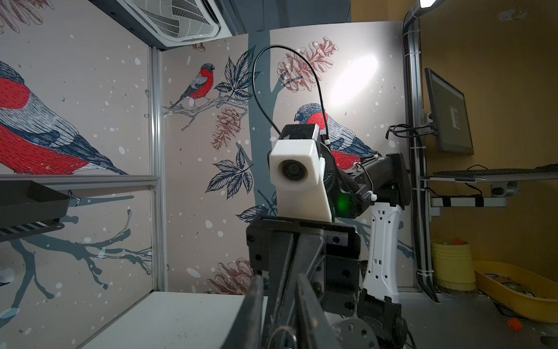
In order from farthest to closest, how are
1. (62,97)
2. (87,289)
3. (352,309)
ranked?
(87,289)
(62,97)
(352,309)

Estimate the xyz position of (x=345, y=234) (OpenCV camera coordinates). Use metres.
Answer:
(0.059, 0.052, 0.171)

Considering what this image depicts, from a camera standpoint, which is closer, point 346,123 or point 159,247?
point 346,123

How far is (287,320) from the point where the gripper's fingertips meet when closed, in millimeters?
39

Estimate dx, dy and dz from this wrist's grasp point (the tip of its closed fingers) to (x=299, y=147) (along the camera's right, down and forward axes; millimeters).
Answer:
(16, -66, 45)

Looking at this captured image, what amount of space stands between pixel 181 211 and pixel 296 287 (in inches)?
33.46

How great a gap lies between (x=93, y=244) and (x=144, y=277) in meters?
0.248

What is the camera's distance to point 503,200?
0.620 m

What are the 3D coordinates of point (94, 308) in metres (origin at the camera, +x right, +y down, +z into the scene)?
(-0.553, 0.390, 0.591)

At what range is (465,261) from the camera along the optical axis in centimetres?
63.3

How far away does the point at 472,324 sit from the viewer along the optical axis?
1.758 feet

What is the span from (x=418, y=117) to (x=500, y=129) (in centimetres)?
33.1

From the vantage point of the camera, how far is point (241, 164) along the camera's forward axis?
2.557 feet

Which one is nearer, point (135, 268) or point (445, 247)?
point (445, 247)

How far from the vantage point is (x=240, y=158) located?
0.779 m

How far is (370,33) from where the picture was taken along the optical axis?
727 mm

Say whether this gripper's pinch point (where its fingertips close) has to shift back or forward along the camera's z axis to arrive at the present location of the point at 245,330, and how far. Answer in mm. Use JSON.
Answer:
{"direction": "back", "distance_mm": 31}

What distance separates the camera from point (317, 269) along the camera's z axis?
0.154 metres

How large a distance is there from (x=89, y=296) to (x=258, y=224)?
734mm

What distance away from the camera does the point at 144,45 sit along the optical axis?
2.645 ft

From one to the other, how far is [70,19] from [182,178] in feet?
1.790

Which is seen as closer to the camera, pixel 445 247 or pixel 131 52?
pixel 445 247

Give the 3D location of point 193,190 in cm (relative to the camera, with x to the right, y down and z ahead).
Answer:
(-34.7, 7.9, 81.3)

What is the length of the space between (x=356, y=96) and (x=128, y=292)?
3.480ft

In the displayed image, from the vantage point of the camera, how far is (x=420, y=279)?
683 millimetres

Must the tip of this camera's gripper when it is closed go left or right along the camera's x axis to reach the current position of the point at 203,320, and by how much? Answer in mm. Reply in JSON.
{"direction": "left", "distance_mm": 226}

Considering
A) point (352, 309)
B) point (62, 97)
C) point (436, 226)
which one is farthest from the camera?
point (436, 226)
